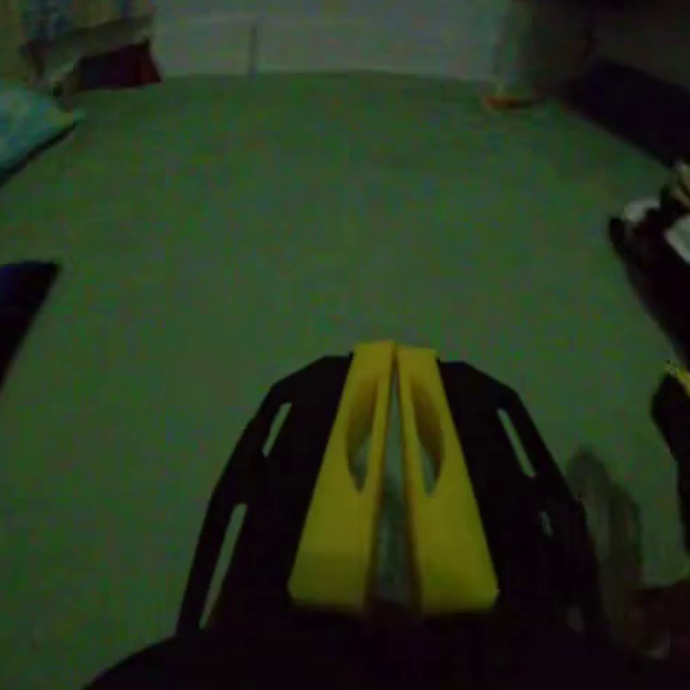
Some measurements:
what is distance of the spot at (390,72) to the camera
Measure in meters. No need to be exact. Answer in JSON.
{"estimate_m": 1.53}
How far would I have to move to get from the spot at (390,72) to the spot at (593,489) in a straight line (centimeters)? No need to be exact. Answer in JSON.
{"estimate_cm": 179}
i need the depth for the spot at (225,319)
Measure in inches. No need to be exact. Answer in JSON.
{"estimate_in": 19}
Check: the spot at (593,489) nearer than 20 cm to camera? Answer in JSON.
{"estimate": false}
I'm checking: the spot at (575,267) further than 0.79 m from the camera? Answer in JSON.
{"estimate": false}
